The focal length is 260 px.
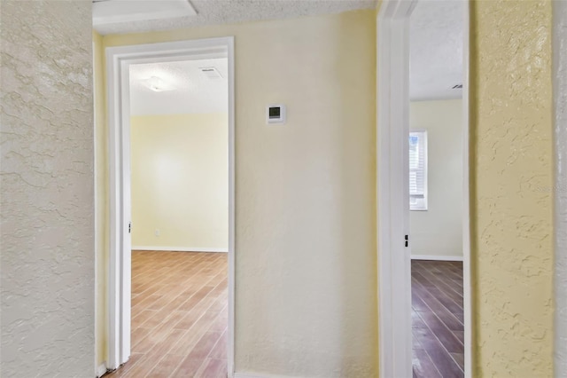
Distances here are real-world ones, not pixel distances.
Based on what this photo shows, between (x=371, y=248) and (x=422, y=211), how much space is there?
3209mm

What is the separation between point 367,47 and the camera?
4.94ft

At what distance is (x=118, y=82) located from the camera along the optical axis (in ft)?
5.71

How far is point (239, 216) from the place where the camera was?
1.60 metres

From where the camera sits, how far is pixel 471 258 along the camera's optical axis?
1.86 feet

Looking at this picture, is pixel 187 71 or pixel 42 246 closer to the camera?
pixel 42 246

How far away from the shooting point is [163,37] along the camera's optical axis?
65.2 inches

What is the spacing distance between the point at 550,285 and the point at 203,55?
73.3 inches

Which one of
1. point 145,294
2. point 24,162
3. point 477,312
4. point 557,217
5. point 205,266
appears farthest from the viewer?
point 205,266

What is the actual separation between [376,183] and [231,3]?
129 centimetres

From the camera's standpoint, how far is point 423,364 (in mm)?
1812

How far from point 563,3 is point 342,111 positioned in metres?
1.20

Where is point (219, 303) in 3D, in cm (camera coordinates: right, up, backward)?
(-67, -119, -270)

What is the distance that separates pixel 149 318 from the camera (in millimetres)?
2389

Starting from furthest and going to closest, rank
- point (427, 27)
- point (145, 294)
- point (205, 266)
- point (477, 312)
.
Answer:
1. point (205, 266)
2. point (145, 294)
3. point (427, 27)
4. point (477, 312)

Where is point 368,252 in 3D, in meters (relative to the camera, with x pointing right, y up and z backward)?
(0.50, -0.37, -1.52)

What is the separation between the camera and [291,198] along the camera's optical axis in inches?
62.1

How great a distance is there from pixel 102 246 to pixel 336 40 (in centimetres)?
197

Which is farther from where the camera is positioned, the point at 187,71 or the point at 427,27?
the point at 187,71

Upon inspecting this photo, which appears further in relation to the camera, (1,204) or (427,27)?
(427,27)

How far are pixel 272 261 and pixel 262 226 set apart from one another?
0.22m

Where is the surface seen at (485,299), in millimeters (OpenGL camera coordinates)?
(413, -225, -528)

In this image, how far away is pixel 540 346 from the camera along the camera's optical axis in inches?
15.7
